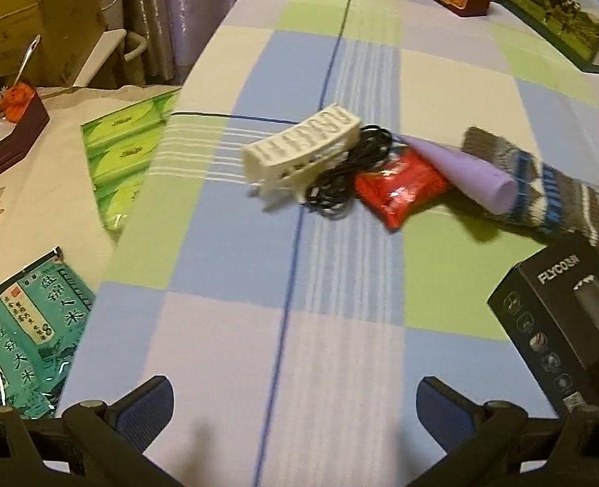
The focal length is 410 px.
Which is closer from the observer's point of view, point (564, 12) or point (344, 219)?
point (344, 219)

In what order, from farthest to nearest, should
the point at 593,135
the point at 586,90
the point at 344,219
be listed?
the point at 586,90, the point at 593,135, the point at 344,219

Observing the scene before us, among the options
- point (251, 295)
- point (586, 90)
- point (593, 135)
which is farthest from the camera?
point (586, 90)

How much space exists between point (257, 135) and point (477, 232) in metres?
0.19

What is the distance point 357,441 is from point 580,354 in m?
0.14

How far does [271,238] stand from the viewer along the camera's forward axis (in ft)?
0.89

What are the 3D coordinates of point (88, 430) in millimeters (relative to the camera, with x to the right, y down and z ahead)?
(-46, 40, 75)

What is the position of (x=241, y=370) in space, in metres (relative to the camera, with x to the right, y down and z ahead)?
(-0.032, 0.069, 0.218)

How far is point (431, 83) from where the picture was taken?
393 mm

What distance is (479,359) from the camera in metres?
0.23

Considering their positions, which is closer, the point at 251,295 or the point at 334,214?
the point at 251,295

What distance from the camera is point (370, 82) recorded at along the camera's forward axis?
38.3cm

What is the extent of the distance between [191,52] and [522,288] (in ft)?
5.35

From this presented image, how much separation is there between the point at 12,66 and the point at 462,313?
105.1cm

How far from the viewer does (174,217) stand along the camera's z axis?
27.8 cm

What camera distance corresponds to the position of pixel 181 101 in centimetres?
35.2

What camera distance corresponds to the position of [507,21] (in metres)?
0.53

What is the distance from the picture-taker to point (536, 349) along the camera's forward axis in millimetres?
218

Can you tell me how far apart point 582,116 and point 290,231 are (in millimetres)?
401

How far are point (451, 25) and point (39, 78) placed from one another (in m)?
0.91

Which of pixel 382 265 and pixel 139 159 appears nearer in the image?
pixel 382 265

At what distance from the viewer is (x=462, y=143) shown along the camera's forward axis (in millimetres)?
320

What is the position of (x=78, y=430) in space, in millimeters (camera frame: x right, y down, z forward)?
(-49, 40, 75)
